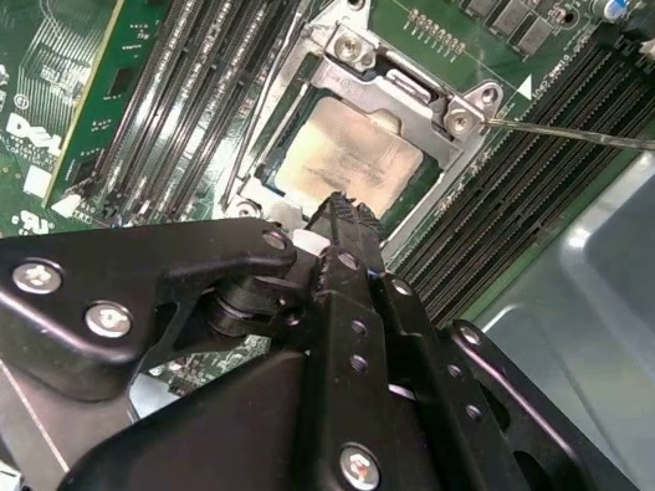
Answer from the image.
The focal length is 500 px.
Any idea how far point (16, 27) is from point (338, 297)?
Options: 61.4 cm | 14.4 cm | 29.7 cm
14.4 cm
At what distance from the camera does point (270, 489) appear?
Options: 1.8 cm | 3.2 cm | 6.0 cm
6.0 cm
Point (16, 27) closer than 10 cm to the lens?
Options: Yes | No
No
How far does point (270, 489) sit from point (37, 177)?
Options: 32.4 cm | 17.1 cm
17.1 cm
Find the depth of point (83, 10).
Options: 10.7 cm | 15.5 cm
15.5 cm
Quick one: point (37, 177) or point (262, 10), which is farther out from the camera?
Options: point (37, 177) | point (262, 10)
point (37, 177)
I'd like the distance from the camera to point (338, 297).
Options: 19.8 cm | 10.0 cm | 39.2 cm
10.0 cm
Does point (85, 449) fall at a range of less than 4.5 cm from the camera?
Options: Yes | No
No
